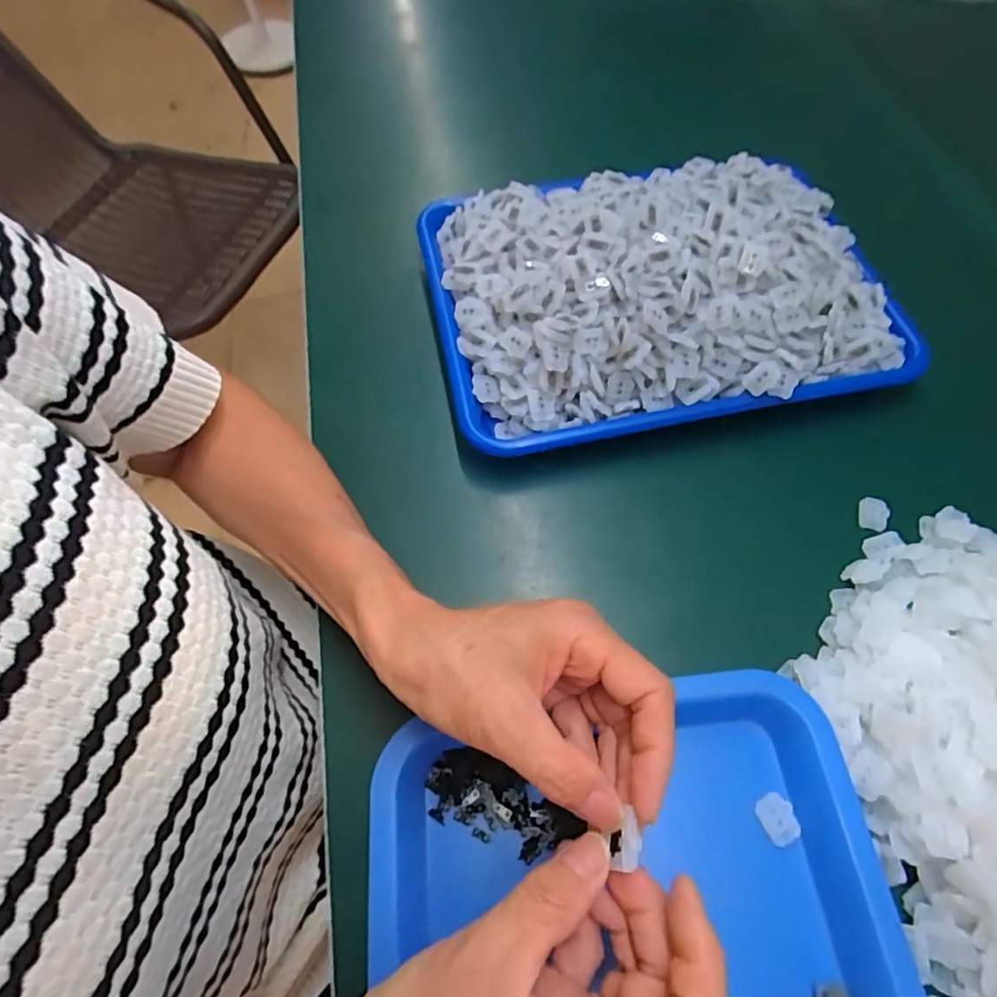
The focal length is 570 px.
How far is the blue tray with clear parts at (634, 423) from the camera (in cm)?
39.9
